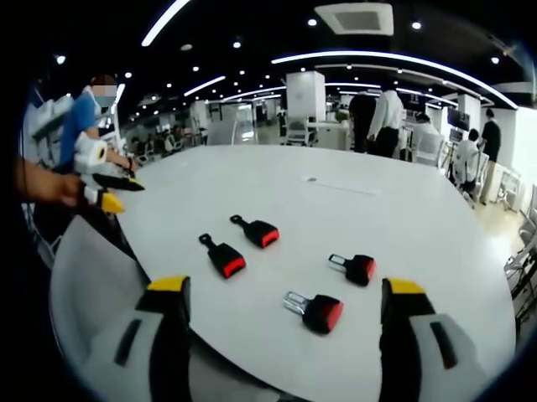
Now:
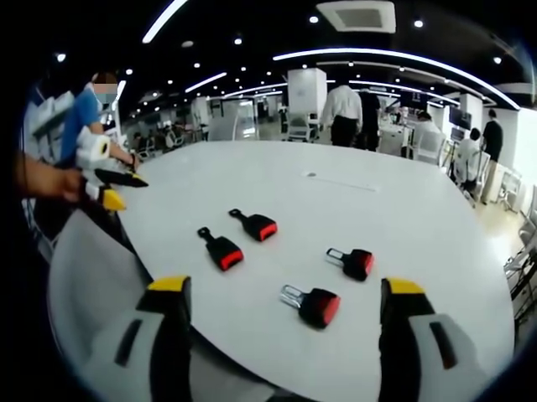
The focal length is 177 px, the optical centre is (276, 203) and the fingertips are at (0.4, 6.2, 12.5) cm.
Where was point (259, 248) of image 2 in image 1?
[261, 255]
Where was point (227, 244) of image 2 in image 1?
[229, 251]
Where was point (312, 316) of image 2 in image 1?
[316, 322]
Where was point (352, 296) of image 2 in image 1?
[355, 301]
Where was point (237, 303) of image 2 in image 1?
[240, 310]
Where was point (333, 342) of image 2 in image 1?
[336, 347]
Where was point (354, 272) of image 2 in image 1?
[356, 278]
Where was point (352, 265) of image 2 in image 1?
[355, 270]
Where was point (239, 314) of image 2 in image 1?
[242, 321]
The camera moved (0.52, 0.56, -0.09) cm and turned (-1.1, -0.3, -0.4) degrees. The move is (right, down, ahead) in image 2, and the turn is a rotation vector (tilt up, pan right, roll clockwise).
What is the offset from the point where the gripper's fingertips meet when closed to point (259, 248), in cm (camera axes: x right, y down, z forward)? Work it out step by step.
In image 1: (261, 255)
Lens distortion: small
Corrected for the turn = (261, 255) rotated by (1.1, 0.3, 0.4) degrees = (262, 251)
Disparity in x = 262 − 259 = 3 px, too small to triangulate
Depth by eye ≈ 35.3 cm
Right of the camera ≈ -3.4 cm
Down from the camera ≈ 9.2 cm
Offset = (right, down, depth) − fingertips = (-3.4, 9.2, 35.3) − (0.4, 6.2, 12.5) = (-3.8, 3.0, 22.8) cm
Would closing now pinch that exact spot? no
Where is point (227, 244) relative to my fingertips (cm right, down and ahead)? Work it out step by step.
In image 1: (229, 251)
Lens distortion: small
Corrected for the turn = (229, 251) rotated by (1.1, 0.3, 0.4) degrees = (230, 247)
Disparity in x = 230 − 227 = 3 px, too small to triangulate
Depth by eye ≈ 32.4 cm
Right of the camera ≈ -9.2 cm
Down from the camera ≈ 7.8 cm
Offset = (right, down, depth) − fingertips = (-9.2, 7.8, 32.4) − (0.4, 6.2, 12.5) = (-9.6, 1.6, 19.9) cm
Would closing now pinch that exact spot? no
